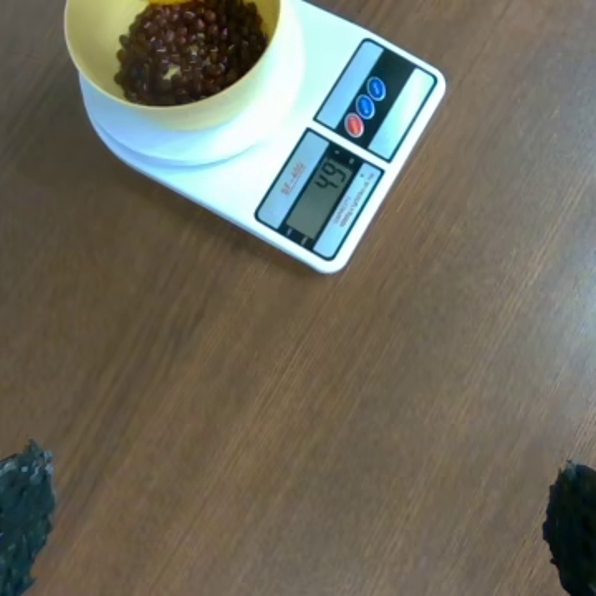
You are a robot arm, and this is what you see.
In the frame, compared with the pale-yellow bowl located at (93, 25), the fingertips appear lower.
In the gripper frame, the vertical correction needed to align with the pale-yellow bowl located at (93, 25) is 0.078 m up.
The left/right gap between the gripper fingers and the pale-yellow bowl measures 0.123 m to the left.
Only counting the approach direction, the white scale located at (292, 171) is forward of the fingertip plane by 0.261 m.
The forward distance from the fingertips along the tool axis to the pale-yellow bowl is 0.272 m.
